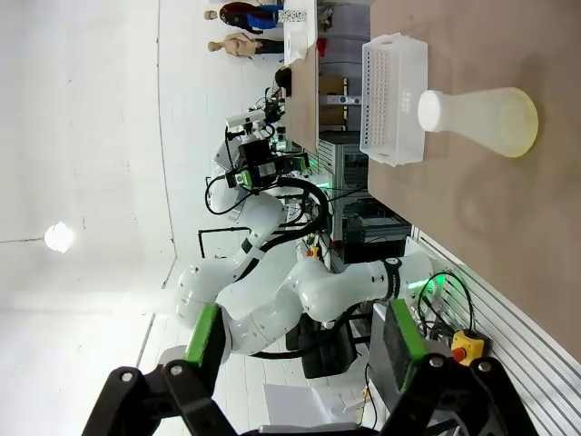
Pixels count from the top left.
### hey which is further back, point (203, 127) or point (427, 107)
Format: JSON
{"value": "point (203, 127)"}

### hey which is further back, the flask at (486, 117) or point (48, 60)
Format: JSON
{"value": "point (48, 60)"}

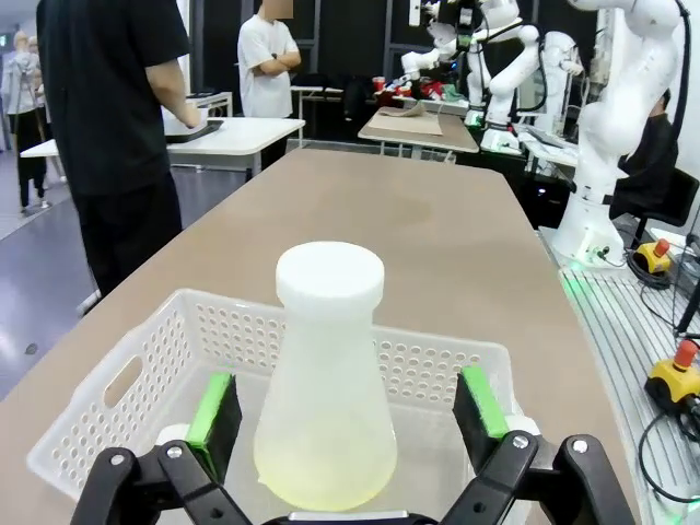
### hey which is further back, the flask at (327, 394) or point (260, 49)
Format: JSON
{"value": "point (260, 49)"}

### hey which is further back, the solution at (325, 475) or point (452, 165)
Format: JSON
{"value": "point (452, 165)"}

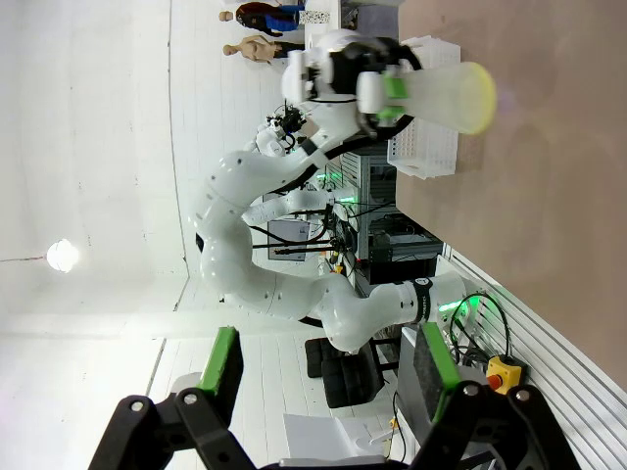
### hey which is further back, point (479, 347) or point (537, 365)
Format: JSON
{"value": "point (479, 347)"}

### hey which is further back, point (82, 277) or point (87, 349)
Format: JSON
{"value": "point (82, 277)"}

